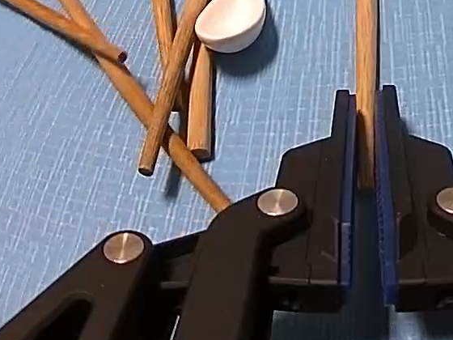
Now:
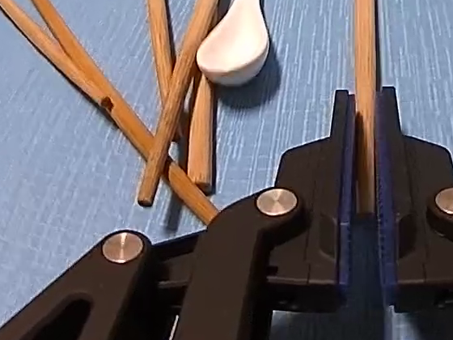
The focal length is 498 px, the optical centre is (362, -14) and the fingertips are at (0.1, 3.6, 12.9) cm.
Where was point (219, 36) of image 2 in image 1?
[218, 5]
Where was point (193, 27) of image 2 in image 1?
out of view
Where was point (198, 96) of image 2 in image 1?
[198, 64]
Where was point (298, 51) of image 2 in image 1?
[295, 17]
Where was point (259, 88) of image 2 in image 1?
[256, 55]
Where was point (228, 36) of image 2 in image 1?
[227, 5]
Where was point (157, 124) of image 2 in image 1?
[158, 93]
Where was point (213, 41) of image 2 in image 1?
[212, 11]
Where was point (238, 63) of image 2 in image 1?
[236, 31]
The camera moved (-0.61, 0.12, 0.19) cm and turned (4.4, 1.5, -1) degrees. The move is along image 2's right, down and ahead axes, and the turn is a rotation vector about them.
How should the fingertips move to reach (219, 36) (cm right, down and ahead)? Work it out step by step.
Match in image 1: (218, 5)
Lens distortion: small
Corrected for the turn = (218, 5) rotated by (-4.4, -1.5, 1) degrees = (202, 41)
Disparity in x = 202 - 219 = -17 px
Pixels from centre = 202 - 362 = -160 px
Depth = (focal length × move right - pixels from centre × move ahead) / disparity = (498 × (-0.61) - (-160) × 0.19) / (-17) = (-303.78 - (-30.4)) / (-17) = -273.38 / (-17) = 16.1 cm
Right of the camera ≈ -4.8 cm
Down from the camera ≈ 1.7 cm
Offset = (right, down, depth) - fingertips = (-4.8, 1.7, 16.1) - (0.1, 3.6, 12.9) = (-4.9, -1.9, 3.2) cm
Would closing now pinch that exact spot? no
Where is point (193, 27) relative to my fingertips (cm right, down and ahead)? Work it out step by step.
Match in image 1: out of view, so can't triangulate
Estimated depth ≈ 16.3 cm
Right of the camera ≈ -5.8 cm
Down from the camera ≈ 1.4 cm
Offset = (right, down, depth) - fingertips = (-5.8, 1.4, 16.3) - (0.1, 3.6, 12.9) = (-5.9, -2.2, 3.4) cm
Would closing now pinch that exact spot? no
